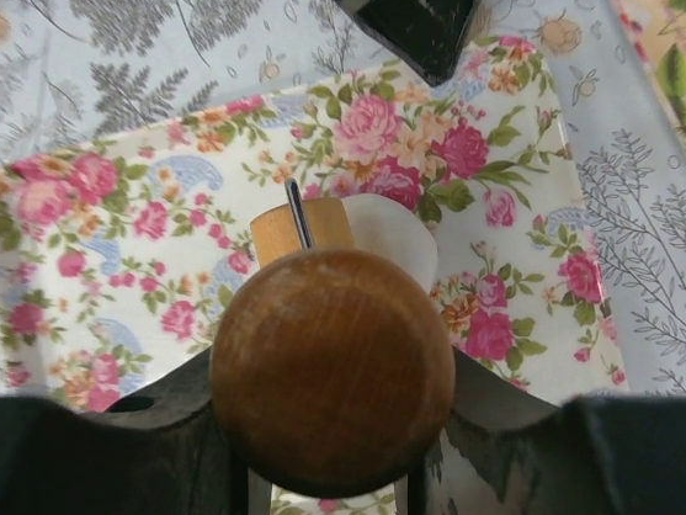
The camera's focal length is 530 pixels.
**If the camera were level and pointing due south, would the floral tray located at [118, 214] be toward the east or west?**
east

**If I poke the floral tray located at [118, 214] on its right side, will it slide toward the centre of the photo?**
no

